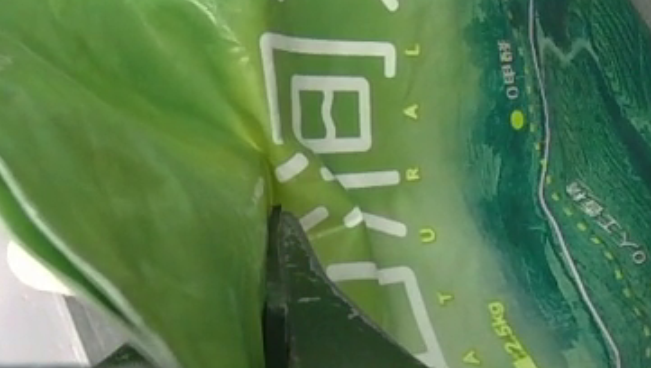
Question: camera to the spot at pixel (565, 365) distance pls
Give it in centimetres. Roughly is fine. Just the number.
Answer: 18

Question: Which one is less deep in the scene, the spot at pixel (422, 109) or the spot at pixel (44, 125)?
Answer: spot at pixel (44, 125)

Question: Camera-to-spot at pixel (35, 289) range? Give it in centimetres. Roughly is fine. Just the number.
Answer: 65

